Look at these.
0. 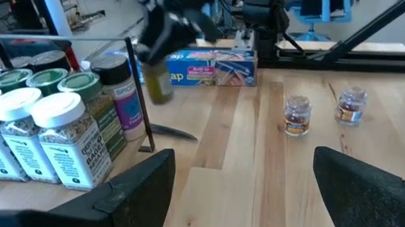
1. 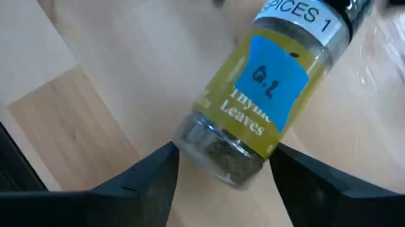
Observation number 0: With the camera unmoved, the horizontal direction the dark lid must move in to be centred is right.
